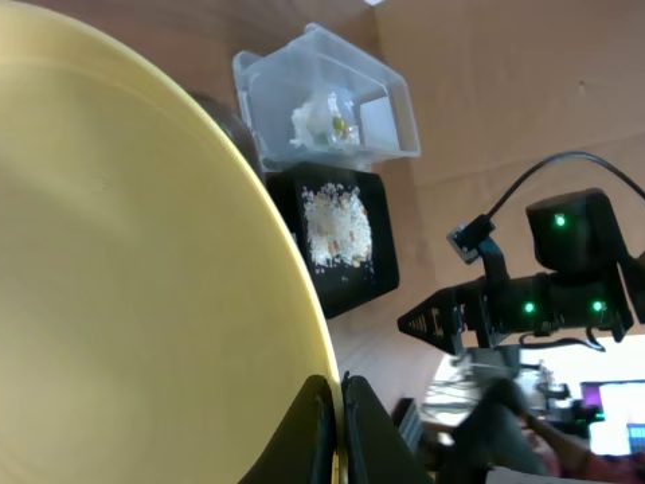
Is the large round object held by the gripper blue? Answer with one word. No
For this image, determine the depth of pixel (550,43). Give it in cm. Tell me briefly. Depth: 83.6 cm.
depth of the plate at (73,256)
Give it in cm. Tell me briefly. The camera is 13.6 cm from the plate at (73,256).
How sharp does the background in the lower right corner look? The background in the lower right corner looks blurry and partly overexposed.
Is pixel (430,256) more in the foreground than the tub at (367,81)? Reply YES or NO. NO
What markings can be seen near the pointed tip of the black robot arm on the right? Small light-coloured stripes
